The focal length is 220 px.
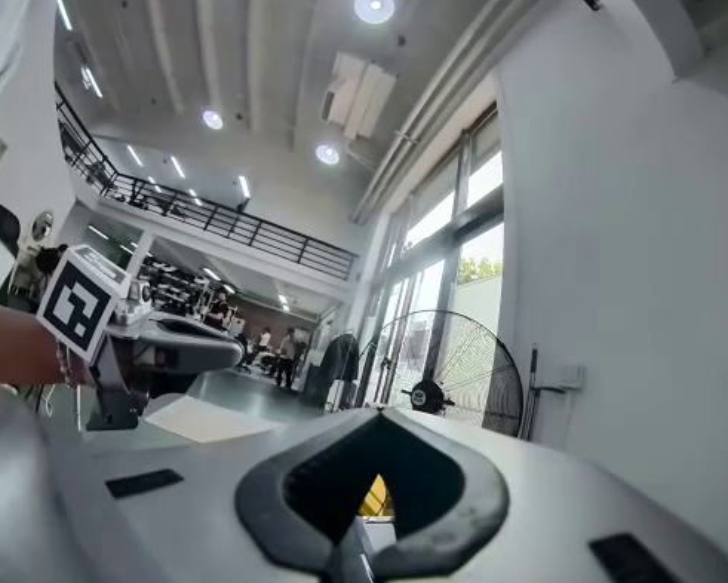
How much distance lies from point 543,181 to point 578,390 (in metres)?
1.091

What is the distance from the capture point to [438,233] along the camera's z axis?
264.7 cm

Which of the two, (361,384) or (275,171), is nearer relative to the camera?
(361,384)

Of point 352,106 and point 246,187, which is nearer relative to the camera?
point 352,106

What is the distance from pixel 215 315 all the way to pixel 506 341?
522.8cm

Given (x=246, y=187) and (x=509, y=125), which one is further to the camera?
(x=246, y=187)

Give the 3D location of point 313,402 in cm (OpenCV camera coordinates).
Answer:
(-110.8, 236.7, 443.9)

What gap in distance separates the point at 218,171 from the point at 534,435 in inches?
329.18

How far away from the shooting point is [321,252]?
638.1 centimetres

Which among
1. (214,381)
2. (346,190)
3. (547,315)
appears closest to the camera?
(547,315)

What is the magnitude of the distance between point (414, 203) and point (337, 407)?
4636 millimetres

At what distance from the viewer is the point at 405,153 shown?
4.172 m

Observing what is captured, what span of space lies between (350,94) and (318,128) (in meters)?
1.758

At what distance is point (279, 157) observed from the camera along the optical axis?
20.203 feet

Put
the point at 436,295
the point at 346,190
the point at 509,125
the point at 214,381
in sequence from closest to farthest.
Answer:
the point at 509,125, the point at 436,295, the point at 214,381, the point at 346,190

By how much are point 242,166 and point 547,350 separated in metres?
7.933

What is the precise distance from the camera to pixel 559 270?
0.758 m

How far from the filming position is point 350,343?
3.843 meters

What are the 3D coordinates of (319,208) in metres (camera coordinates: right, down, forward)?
(-1.353, -2.494, 6.505)

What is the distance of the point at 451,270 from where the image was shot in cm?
227.0

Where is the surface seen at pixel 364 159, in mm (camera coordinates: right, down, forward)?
(-41, -3346, 5232)

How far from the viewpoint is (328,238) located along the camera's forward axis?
6.531 metres

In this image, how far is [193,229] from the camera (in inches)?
212.27
